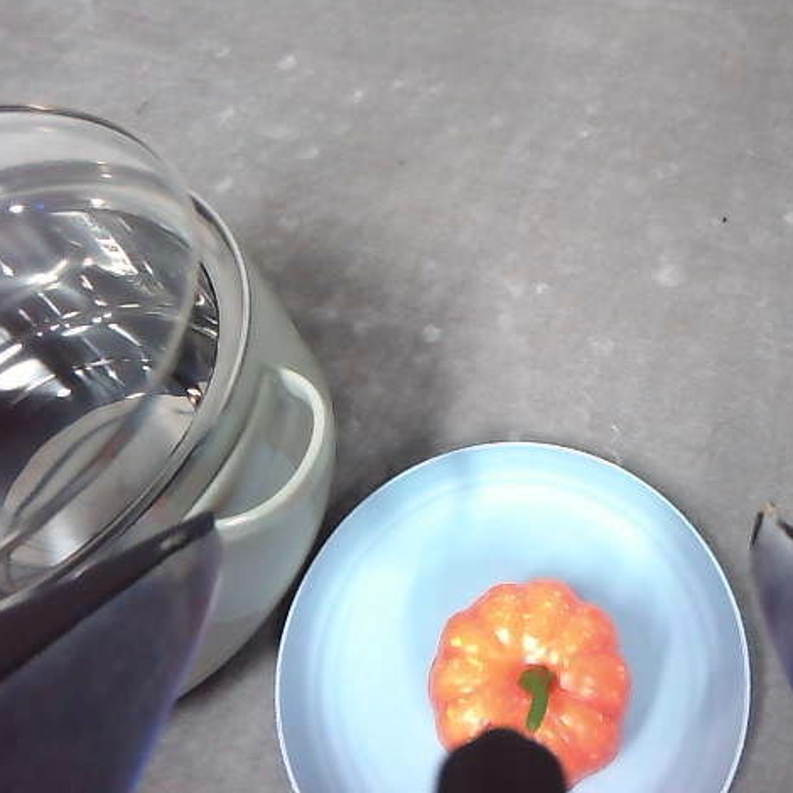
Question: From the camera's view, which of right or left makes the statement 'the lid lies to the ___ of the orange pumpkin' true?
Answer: left

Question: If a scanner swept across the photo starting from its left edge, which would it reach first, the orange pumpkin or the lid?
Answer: the lid

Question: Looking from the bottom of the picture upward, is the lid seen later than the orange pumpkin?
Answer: yes

